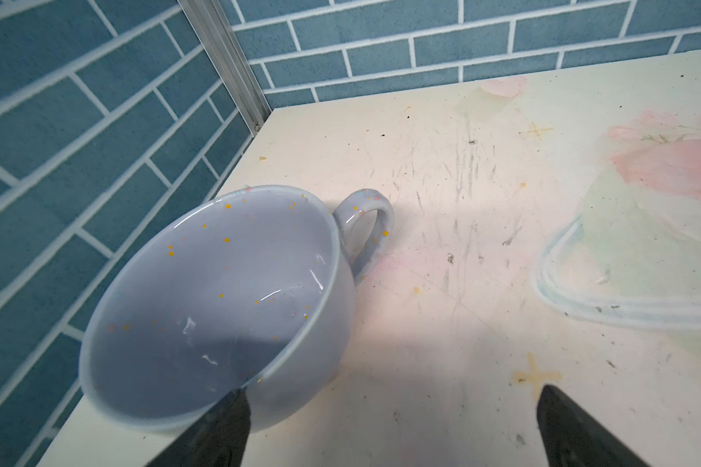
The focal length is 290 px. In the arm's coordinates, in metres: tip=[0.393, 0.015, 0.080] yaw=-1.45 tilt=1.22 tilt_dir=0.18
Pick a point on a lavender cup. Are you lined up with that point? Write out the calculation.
Lavender cup: at (188, 297)
Going straight down, the gripper lands at: (413, 433)
Error right in the image ≈ -0.114 m
Error up in the image ≈ 0.054 m
Image right, in the arm's axes = (cos(yaw), sin(yaw)) = (cos(-1.45), sin(-1.45)) = (0.121, -0.993)
Image up, in the arm's axes = (-sin(yaw), cos(yaw)) = (0.993, 0.121)
Move = error right × image right + error up × image up = -0.114 × (0.121, -0.993) + 0.054 × (0.993, 0.121) = (0.040, 0.120) m
New position = tip + move = (0.393, 0.015) + (0.040, 0.120) = (0.433, 0.135) m
Distance to move = √(0.040² + 0.120²) = 0.126 m
Lined up (within 0.02 m)? 0.126 ≥ 0.02, so no
